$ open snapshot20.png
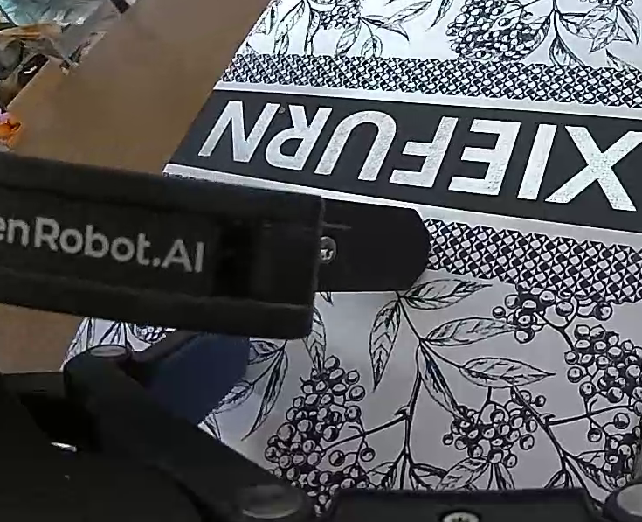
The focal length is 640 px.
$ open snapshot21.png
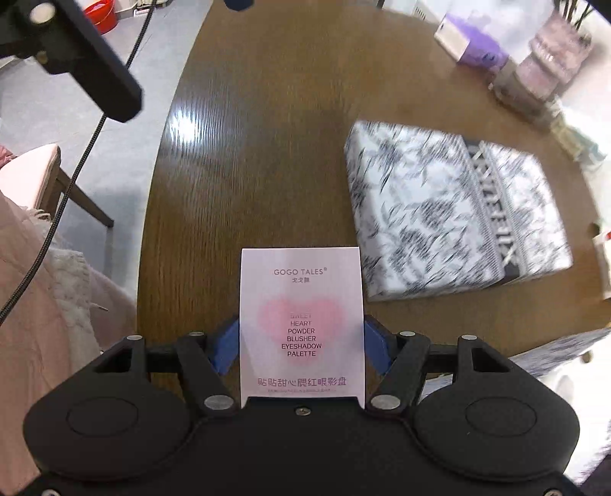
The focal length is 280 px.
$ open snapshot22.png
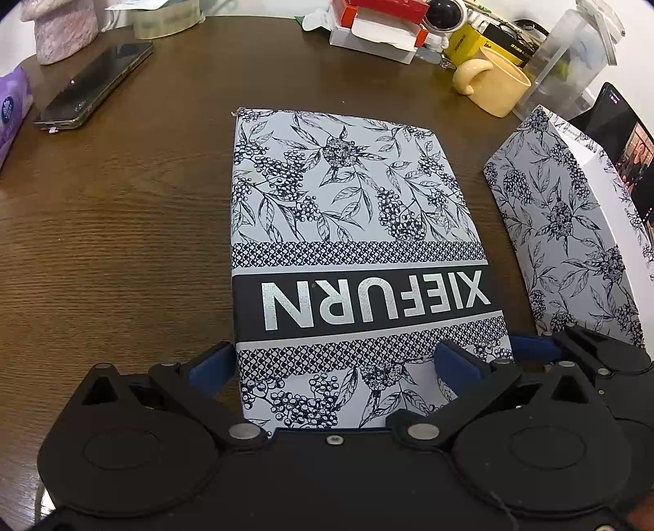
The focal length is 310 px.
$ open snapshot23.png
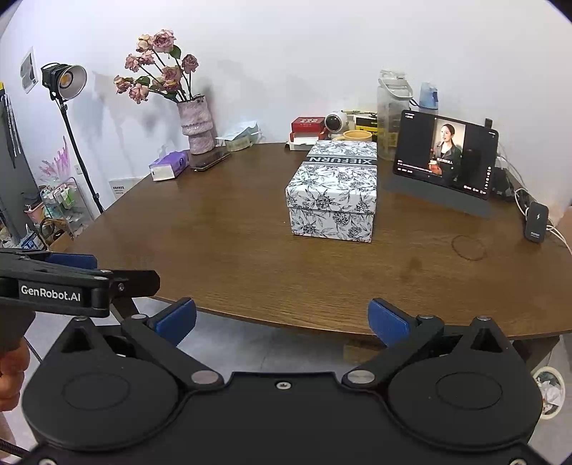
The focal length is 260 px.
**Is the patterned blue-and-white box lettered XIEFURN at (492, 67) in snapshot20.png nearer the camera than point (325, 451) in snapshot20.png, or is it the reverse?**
Point (325, 451) in snapshot20.png.

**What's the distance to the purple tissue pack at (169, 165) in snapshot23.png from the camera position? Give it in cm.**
81 cm.

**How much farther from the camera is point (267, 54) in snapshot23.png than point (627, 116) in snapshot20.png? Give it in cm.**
65 cm.

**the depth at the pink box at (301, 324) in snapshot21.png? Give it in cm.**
13 cm.

